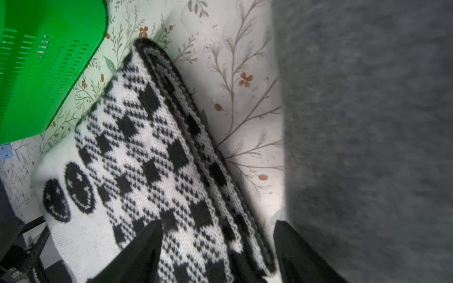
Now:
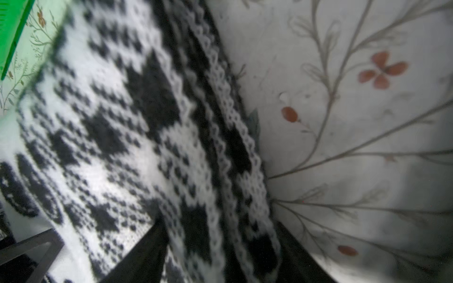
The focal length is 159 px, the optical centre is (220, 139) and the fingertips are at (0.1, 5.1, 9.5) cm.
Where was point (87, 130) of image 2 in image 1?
[118, 126]
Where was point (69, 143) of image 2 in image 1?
[108, 137]
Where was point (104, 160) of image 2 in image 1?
[125, 142]
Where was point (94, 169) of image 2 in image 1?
[120, 149]
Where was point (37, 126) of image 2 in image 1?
[89, 134]
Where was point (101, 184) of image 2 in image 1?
[123, 159]
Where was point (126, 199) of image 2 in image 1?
[135, 166]
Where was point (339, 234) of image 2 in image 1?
[256, 168]
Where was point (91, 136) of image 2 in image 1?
[120, 129]
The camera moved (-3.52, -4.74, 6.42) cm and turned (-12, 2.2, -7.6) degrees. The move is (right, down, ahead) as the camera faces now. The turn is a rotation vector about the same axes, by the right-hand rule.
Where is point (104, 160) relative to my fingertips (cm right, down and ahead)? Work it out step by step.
Same point in image 1: (125, 142)
Lens distortion: small
Corrected for the turn = (125, 142) rotated by (12, -2.2, 7.6) degrees = (117, 94)
Disparity in y = 94 - 160 = -66 px
Pixels from centre = 94 - 139 = -45 px
Depth = (focal length * move down - pixels from centre * move ahead) / disparity = (159 * (-4.74) - (-45) * 6.42) / (-66) = (-753.66 - (-288.9)) / (-66) = -464.76 / (-66) = 7.0 cm
Right of the camera = (x - centre x) * depth / focal length = (104 - 220) * 7.0 / 159 = -5.1 cm
Down from the camera = (y - centre y) * depth / focal length = (160 - 139) * 7.0 / 159 = 0.9 cm
Offset = (right, down, depth) - fingertips = (-5.1, 0.9, 7.0) - (0.1, 5.1, 9.5) = (-5.2, -4.2, -2.5) cm
Is that point where the fingertips would close? no
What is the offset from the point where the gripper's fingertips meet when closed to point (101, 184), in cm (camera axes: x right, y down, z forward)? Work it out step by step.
Same point in image 1: (123, 159)
Lens distortion: small
Corrected for the turn = (123, 159) rotated by (12, -2.2, 7.6) degrees = (114, 112)
Disparity in y = 112 - 184 = -72 px
Pixels from centre = 112 - 139 = -27 px
Depth = (focal length * move down - pixels from centre * move ahead) / disparity = (159 * (-4.74) - (-27) * 6.42) / (-72) = (-753.66 - (-173.34)) / (-72) = -580.32 / (-72) = 8.1 cm
Right of the camera = (x - centre x) * depth / focal length = (101 - 220) * 8.1 / 159 = -6.1 cm
Down from the camera = (y - centre y) * depth / focal length = (184 - 139) * 8.1 / 159 = 2.3 cm
Offset = (right, down, depth) - fingertips = (-6.1, 2.3, 8.1) - (0.1, 5.1, 9.5) = (-6.2, -2.8, -1.4) cm
Is that point where the fingertips would close? no
